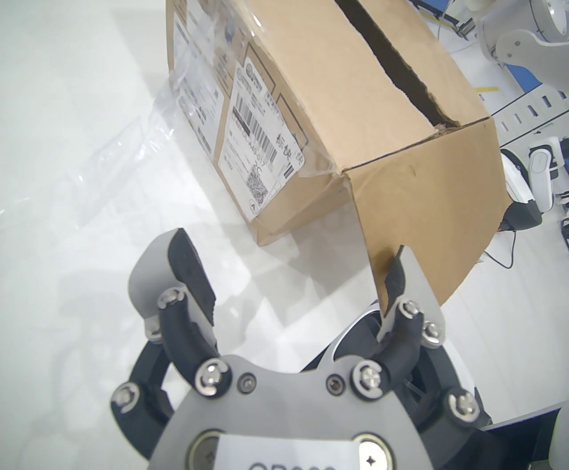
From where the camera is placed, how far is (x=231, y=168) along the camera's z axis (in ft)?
0.689

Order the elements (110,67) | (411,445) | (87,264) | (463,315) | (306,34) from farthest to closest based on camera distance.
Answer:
(463,315) → (110,67) → (87,264) → (306,34) → (411,445)

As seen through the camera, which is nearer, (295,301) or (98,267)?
(98,267)

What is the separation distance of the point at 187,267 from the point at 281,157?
0.089 meters

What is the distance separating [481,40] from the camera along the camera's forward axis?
0.867 feet

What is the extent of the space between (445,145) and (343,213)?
15.3 centimetres

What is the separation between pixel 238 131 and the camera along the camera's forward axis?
6.67 inches

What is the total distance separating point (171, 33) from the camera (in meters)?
0.187

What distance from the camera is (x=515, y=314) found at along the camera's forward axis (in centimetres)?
157.4

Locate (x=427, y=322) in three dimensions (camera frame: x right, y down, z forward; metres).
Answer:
(0.054, 0.035, 0.082)

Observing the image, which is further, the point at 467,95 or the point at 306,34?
the point at 467,95

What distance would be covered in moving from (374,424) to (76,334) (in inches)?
8.86

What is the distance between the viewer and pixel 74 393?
0.148m

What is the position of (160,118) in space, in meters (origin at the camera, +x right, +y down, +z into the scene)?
(-0.153, -0.137, 0.242)

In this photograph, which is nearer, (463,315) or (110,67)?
(110,67)

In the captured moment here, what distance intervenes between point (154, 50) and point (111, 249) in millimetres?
266

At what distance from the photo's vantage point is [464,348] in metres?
1.249

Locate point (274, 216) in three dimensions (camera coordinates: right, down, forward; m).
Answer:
(-0.014, -0.016, 0.183)

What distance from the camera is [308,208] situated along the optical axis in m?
0.160

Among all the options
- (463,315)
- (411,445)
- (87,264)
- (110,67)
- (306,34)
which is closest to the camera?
(411,445)

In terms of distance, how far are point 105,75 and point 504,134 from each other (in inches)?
128.82

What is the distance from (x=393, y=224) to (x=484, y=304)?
193.1cm

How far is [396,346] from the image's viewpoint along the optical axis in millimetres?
68
